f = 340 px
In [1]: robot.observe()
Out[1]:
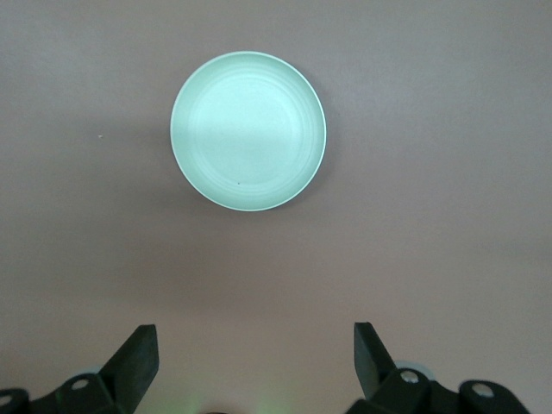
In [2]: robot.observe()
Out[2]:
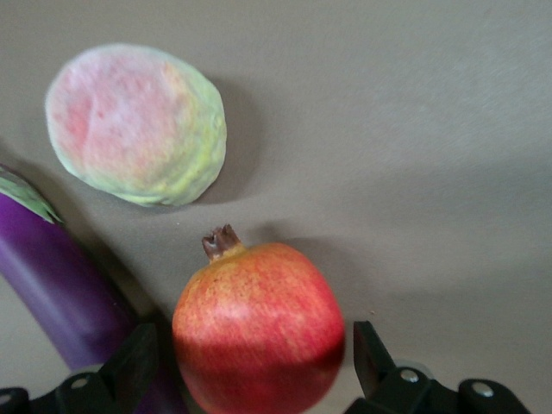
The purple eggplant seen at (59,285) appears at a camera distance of 15.8 centimeters.
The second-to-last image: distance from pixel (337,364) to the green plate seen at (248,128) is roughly 44.4 centimeters
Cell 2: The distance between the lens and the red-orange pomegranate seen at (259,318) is 12.2 centimeters.
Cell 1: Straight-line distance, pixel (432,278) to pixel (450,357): 16.4 centimeters.
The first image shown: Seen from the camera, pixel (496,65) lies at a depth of 45.7 centimeters.
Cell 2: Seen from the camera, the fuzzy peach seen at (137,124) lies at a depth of 12.6 centimeters.
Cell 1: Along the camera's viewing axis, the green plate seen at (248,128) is 49.6 centimeters out.
